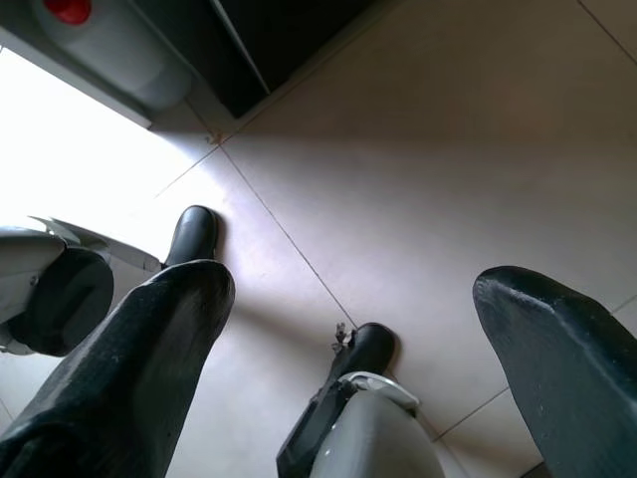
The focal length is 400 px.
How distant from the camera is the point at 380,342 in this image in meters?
0.57

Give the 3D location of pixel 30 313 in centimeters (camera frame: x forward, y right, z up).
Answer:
(26.9, -19.8, -5.2)

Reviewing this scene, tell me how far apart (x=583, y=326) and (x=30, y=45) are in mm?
576

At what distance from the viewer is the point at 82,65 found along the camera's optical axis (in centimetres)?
50.0

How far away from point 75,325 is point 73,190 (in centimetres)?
49.5

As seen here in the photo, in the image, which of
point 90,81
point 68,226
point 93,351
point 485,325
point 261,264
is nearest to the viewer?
point 93,351

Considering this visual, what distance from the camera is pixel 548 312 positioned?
0.07 metres

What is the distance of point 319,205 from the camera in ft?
2.06

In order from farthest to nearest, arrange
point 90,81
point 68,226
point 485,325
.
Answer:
point 90,81 > point 68,226 > point 485,325

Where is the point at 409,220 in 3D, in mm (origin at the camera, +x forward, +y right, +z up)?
(608, 135, 23)

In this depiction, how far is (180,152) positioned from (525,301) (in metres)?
0.66

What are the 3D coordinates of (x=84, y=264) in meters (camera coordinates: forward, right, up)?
(0.292, -0.175, -0.021)

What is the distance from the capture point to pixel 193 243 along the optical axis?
60.9 cm

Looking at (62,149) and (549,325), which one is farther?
(62,149)

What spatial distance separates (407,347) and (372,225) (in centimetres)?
19.0

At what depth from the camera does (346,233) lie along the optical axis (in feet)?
2.03

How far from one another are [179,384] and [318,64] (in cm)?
63.8

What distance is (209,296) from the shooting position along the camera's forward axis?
0.09 metres

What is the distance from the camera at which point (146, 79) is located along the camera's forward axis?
1.887 ft

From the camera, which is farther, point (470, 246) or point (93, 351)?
point (470, 246)

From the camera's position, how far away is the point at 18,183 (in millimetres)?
702

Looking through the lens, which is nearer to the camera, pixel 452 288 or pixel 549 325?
pixel 549 325

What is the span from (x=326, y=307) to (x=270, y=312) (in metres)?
0.09
